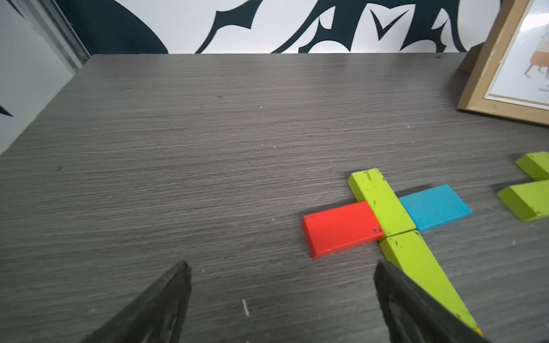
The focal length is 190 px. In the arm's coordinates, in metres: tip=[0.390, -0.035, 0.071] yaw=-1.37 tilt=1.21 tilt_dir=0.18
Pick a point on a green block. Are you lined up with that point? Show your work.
Green block: at (370, 188)
Where the gripper would land if lowered straight down: (275, 297)
Gap right in the image ~ 0.090 m
Gap up in the image ~ 0.082 m
Image right, in the arm's axes = (cos(yaw), sin(yaw)) = (cos(-1.37), sin(-1.37)) = (0.199, -0.980)
Image up, in the arm's axes = (-sin(yaw), cos(yaw)) = (0.980, 0.199)
Move = gap right * image right + gap up * image up = 0.090 * (0.199, -0.980) + 0.082 * (0.980, 0.199) = (0.098, -0.072) m
Goal = tip + move = (0.390, -0.035) + (0.098, -0.072) = (0.488, -0.107) m
Length of the move = sqrt(0.098**2 + (-0.072)**2) = 0.122 m
Lined up (within 0.02 m)? 0.122 >= 0.02, so no
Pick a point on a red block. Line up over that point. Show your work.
Red block: at (338, 229)
Where the gripper would land if lowered straight down: (275, 297)
Gap right in the image ~ 0.051 m
Gap up in the image ~ 0.043 m
Image right, in the arm's axes = (cos(yaw), sin(yaw)) = (cos(-1.37), sin(-1.37)) = (0.199, -0.980)
Image up, in the arm's axes = (-sin(yaw), cos(yaw)) = (0.980, 0.199)
Move = gap right * image right + gap up * image up = 0.051 * (0.199, -0.980) + 0.043 * (0.980, 0.199) = (0.052, -0.041) m
Goal = tip + move = (0.390, -0.035) + (0.052, -0.041) = (0.442, -0.076) m
Length of the move = sqrt(0.052**2 + (-0.041)**2) = 0.066 m
Lined up before moving (within 0.02 m)? 0.066 >= 0.02, so no
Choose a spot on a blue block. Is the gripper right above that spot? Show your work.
Blue block: at (435, 206)
Where the gripper would land if lowered straight down: (275, 297)
Gap right in the image ~ 0.146 m
Gap up in the image ~ 0.066 m
Image right, in the arm's axes = (cos(yaw), sin(yaw)) = (cos(-1.37), sin(-1.37)) = (0.199, -0.980)
Image up, in the arm's axes = (-sin(yaw), cos(yaw)) = (0.980, 0.199)
Move = gap right * image right + gap up * image up = 0.146 * (0.199, -0.980) + 0.066 * (0.980, 0.199) = (0.094, -0.130) m
Goal = tip + move = (0.390, -0.035) + (0.094, -0.130) = (0.484, -0.165) m
Length of the move = sqrt(0.094**2 + (-0.130)**2) = 0.160 m
Lined up (within 0.02 m)? 0.160 >= 0.02, so no
